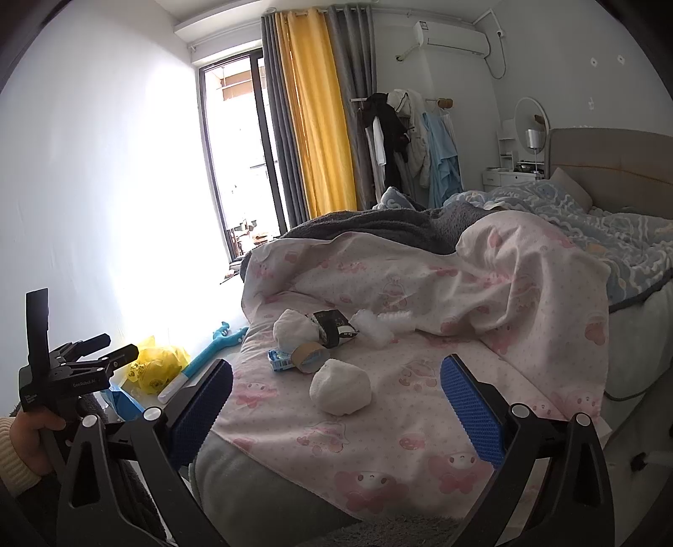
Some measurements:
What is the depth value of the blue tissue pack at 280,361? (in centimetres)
Around 34.4 centimetres.
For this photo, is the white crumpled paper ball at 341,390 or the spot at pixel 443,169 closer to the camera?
The white crumpled paper ball at 341,390.
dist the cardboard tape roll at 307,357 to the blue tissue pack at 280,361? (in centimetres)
Around 4.6 centimetres.
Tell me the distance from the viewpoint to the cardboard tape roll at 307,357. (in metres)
Around 0.326 metres.
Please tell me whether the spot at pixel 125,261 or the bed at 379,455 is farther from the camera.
The spot at pixel 125,261.
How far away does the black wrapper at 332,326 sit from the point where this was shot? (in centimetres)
Around 40.3 centimetres.
